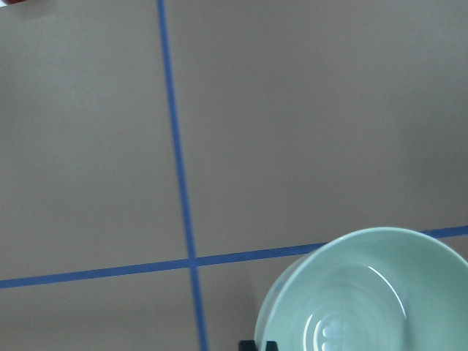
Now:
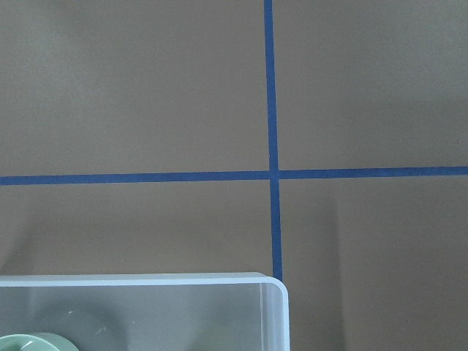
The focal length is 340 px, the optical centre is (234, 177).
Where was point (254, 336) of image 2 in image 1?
out of view
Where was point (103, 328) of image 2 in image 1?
out of view
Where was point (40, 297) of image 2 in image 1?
out of view
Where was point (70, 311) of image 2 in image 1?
out of view
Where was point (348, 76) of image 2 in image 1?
[324, 134]
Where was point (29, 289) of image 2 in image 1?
out of view
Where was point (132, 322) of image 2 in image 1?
out of view
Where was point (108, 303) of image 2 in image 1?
out of view
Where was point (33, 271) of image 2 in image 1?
out of view
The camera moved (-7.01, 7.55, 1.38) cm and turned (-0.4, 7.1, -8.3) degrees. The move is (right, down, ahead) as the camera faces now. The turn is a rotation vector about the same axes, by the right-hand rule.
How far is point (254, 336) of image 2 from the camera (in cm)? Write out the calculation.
Match in image 1: out of view, so can't triangulate
Depth by eye ≈ 35.2 cm
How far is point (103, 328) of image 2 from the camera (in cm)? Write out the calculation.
Match in image 1: out of view, so can't triangulate
Depth by eye ≈ 35.7 cm
